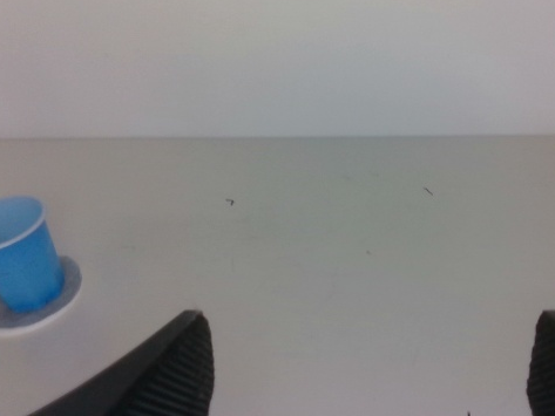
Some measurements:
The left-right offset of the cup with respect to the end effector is 25.3 cm left.
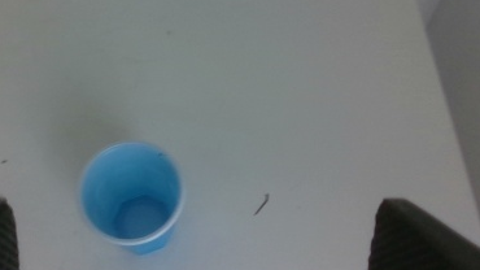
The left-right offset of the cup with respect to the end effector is 3.3 cm left.
